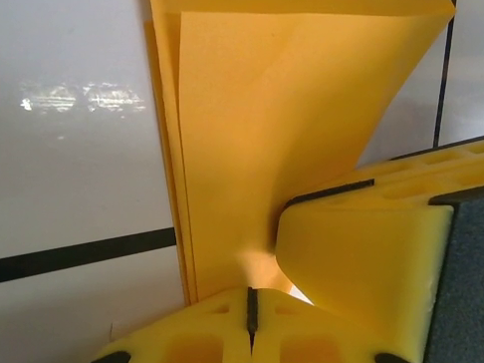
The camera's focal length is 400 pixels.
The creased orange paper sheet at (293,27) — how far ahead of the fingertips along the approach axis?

1.0 in

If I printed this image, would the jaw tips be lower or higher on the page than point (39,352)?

higher

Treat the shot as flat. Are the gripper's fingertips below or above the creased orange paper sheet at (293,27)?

below

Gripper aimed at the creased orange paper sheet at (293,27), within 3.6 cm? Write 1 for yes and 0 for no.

0

